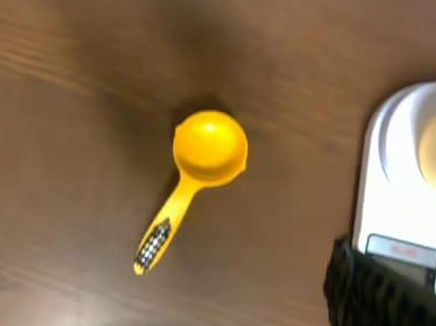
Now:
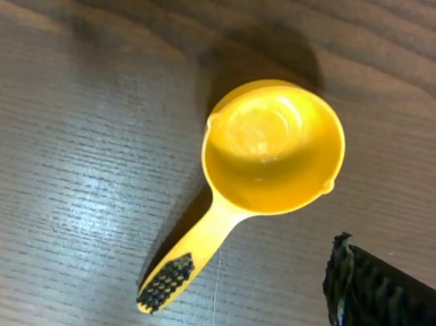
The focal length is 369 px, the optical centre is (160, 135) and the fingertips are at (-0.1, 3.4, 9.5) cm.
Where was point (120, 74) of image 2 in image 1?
[124, 118]
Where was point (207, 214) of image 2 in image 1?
[177, 188]
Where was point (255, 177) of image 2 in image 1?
[203, 164]
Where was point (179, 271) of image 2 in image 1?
[162, 233]
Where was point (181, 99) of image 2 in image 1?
[160, 133]
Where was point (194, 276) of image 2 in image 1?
[172, 236]
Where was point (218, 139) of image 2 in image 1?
[181, 142]
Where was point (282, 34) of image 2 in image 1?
[211, 100]
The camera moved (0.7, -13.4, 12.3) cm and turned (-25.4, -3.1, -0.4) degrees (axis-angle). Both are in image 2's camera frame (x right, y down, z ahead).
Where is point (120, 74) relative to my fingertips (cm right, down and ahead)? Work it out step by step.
In image 1: (124, 118)
Lens distortion: small
Corrected for the turn = (124, 118) rotated by (25.4, 3.1, 0.4) degrees = (142, -61)
Disparity in y = -61 - 74 = -135 px
Pixels from centre = -61 - 135 = -196 px
Depth = (focal length × move down - pixels from centre × move ahead) / disparity = (369 × (-13.4) - (-196) × 12.3) / (-135) = (-4944.6 - (-2410.8)) / (-135) = -2533.8 / (-135) = 18.8 cm
Right of the camera = (x - centre x) × depth / focal length = (120 - 160) × 18.8 / 369 = -2.0 cm
Down from the camera = (y - centre y) × depth / focal length = (74 - 135) × 18.8 / 369 = -3.1 cm
Offset = (right, down, depth) - fingertips = (-2.0, -3.1, 18.8) - (-0.1, 3.4, 9.5) = (-1.9, -6.5, 9.3) cm
Between the fingers? no
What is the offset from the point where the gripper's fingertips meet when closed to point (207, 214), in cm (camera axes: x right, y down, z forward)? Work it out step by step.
In image 1: (177, 188)
Lens distortion: small
Corrected for the turn = (177, 188) rotated by (25.4, 3.1, 0.4) degrees = (199, 21)
Disparity in y = 21 - 214 = -193 px
Pixels from centre = 21 - 135 = -114 px
Depth = (focal length × move down - pixels from centre × move ahead) / disparity = (369 × (-13.4) - (-114) × 12.3) / (-193) = (-4944.6 - (-1402.2)) / (-193) = -3542.4 / (-193) = 18.4 cm
Right of the camera = (x - centre x) × depth / focal length = (207 - 160) × 18.4 / 369 = 2.3 cm
Down from the camera = (y - centre y) × depth / focal length = (214 - 135) × 18.4 / 369 = 3.9 cm
Offset = (right, down, depth) - fingertips = (2.3, 3.9, 18.4) - (-0.1, 3.4, 9.5) = (2.4, 0.5, 8.9) cm
Between the fingers? no
